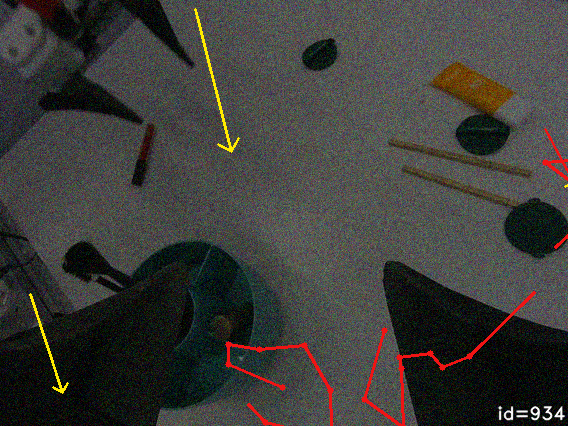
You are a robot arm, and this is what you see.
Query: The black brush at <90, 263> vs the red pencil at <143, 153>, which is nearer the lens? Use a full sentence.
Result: The black brush at <90, 263> and the red pencil at <143, 153> differ in depth, and the closer of them is the black brush.
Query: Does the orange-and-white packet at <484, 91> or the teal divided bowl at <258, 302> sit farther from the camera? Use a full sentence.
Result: Given the orange-and-white packet at <484, 91> and the teal divided bowl at <258, 302>, the farther one from the lens is the orange-and-white packet.
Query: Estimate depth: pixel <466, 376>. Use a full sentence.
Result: Seen from the camera, pixel <466, 376> lies at a depth of 8.1 cm.
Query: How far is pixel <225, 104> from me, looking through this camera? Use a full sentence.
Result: The estimated depth of pixel <225, 104> from the camera is 52.3 cm.
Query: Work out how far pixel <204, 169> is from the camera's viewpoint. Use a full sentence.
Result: The range from the camera to pixel <204, 169> is 48.7 cm.
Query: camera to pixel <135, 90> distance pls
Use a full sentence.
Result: From where the picture was taken, pixel <135, 90> is about 59.4 cm away.
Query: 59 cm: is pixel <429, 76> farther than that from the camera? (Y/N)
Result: N
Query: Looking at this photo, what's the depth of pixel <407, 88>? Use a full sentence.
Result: In camera coordinates, pixel <407, 88> has a depth of 44.4 cm.
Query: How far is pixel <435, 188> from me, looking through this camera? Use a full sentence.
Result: The camera's distance to pixel <435, 188> comes out to 38.7 cm.
